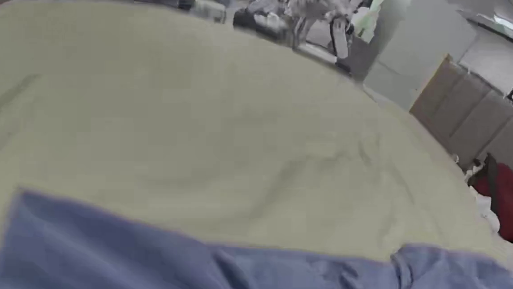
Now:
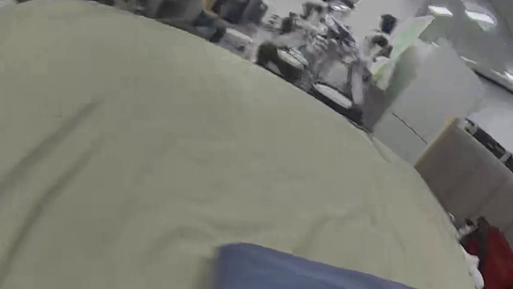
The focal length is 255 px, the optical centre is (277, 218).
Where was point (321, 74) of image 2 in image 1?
[302, 34]
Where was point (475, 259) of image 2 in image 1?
[488, 200]
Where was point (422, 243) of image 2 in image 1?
[428, 184]
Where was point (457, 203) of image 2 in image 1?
[460, 143]
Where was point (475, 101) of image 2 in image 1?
[466, 45]
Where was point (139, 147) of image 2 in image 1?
[70, 111]
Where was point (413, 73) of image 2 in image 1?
[397, 21]
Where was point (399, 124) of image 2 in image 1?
[389, 72]
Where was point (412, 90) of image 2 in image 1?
[399, 38]
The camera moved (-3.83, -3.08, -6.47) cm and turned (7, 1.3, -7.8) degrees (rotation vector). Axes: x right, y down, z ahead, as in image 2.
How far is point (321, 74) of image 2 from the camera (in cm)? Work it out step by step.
In image 1: (302, 34)
Lens distortion: too large to triangulate
Estimated depth ≈ 343.0 cm
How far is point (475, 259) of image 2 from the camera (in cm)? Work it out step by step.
In image 1: (488, 200)
Lens distortion: too large to triangulate
Estimated depth ≈ 67.7 cm
